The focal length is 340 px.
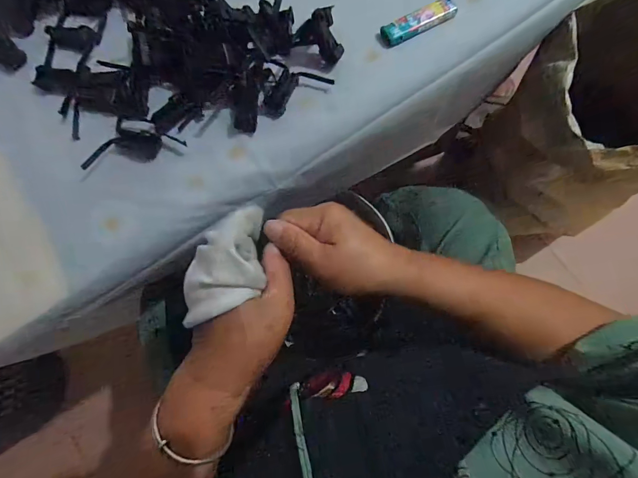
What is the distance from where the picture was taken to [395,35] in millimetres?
345

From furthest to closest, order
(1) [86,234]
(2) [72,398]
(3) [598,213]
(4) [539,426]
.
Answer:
(2) [72,398]
(3) [598,213]
(1) [86,234]
(4) [539,426]

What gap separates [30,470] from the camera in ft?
2.38

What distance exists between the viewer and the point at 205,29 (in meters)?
0.34

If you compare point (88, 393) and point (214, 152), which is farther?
point (88, 393)

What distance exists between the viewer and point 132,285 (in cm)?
33.5

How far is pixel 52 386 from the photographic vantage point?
30.23 inches

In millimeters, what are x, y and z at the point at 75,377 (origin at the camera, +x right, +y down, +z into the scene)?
(-566, 324, 811)

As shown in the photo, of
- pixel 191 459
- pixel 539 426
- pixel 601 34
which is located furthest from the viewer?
pixel 601 34

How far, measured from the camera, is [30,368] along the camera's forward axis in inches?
28.20

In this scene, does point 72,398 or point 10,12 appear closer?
point 10,12

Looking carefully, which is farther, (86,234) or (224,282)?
(86,234)

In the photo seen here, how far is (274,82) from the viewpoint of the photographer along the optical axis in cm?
34.2

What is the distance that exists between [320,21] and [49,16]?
0.974ft

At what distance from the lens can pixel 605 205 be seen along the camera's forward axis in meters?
0.71

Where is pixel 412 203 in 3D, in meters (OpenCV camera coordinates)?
(0.155, -0.059, 0.559)

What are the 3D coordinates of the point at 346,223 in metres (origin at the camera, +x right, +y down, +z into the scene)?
(0.021, -0.012, 0.258)

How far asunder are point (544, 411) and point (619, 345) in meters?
0.09

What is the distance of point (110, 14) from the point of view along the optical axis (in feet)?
1.26

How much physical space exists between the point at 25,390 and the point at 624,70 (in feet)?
4.06

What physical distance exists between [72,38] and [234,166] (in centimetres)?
23.2

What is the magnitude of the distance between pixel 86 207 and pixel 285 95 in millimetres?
217
